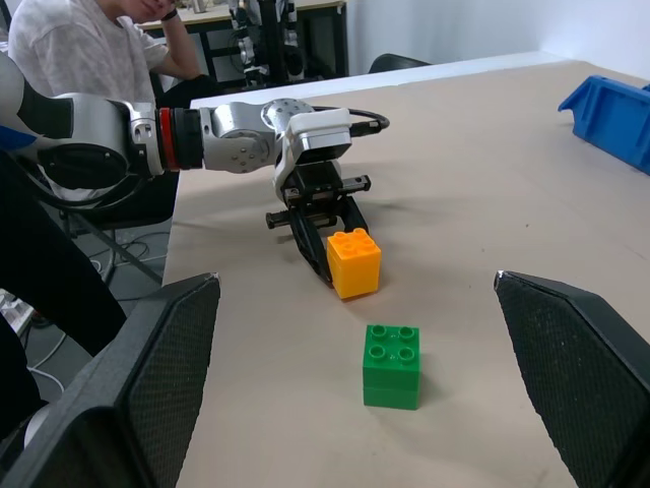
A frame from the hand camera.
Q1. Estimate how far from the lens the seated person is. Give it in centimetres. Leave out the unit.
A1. 86.1

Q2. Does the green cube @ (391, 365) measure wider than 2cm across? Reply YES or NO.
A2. YES

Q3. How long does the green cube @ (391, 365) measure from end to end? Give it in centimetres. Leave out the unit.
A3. 4.6

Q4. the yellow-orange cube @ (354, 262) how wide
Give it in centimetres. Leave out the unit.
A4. 4.0

